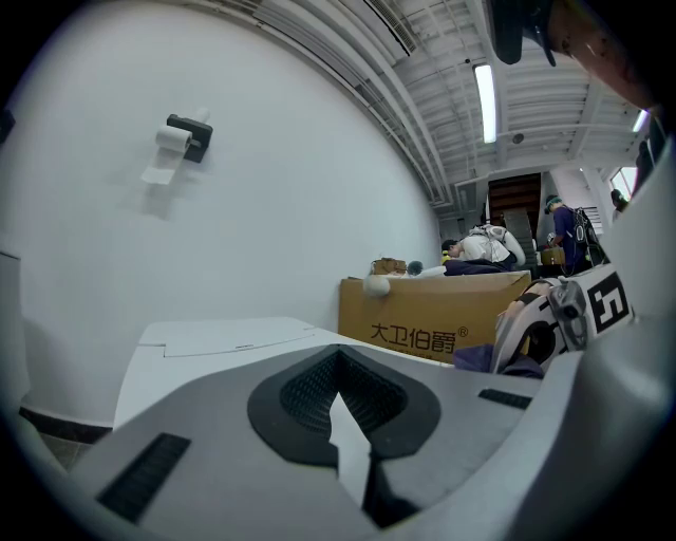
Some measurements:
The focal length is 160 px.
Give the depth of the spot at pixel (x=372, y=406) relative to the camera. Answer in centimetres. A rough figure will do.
7 cm from the camera.

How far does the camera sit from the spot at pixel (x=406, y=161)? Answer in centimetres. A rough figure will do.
Roughly 204 cm.

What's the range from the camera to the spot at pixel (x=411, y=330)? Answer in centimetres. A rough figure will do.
Around 55 cm.

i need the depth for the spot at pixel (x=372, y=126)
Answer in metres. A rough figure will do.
1.37 m, roughly.

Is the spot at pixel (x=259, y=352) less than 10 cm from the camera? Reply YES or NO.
NO

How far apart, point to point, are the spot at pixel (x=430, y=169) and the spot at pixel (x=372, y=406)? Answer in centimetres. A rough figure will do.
Looks like 345 cm.

